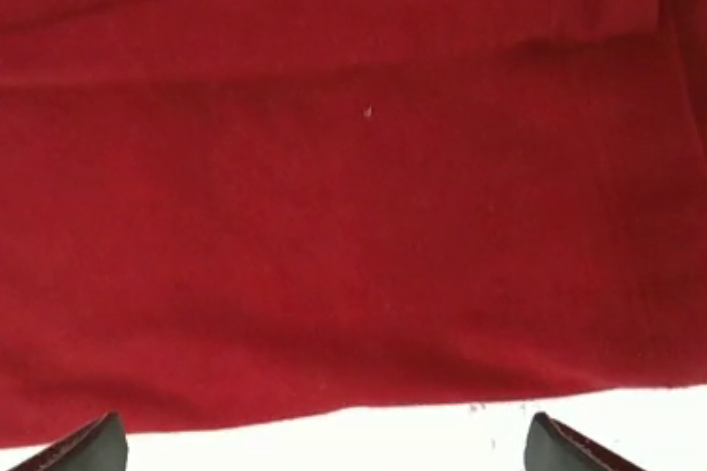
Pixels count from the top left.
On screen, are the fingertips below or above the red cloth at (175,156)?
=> below
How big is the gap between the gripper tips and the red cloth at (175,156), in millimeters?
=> 114
